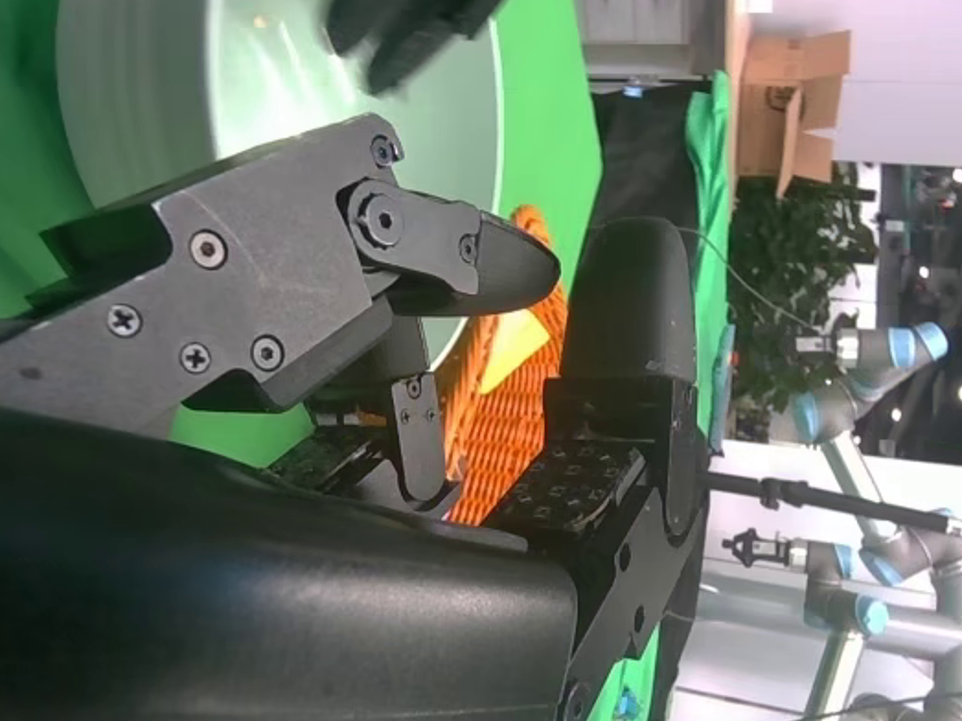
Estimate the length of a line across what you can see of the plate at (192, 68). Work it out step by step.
Real span: about 16.6 cm
Opposite edges: (59, 85), (500, 91)
Span in pixels = sqrt((500 - 59)^2 + (91 - 85)^2) = 441 px
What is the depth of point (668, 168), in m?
1.266
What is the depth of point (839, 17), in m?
2.360
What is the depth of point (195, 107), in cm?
18.4
